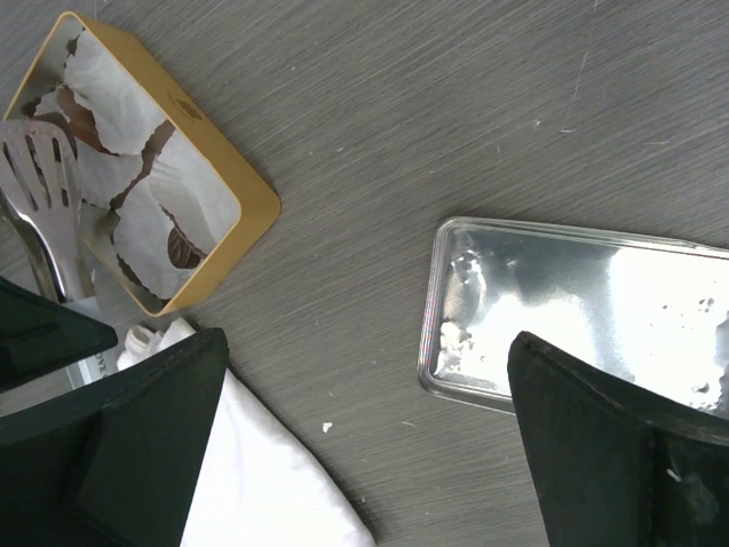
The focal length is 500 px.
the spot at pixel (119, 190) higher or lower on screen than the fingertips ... higher
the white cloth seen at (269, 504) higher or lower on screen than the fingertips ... lower
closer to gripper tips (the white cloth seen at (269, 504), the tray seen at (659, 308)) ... the tray
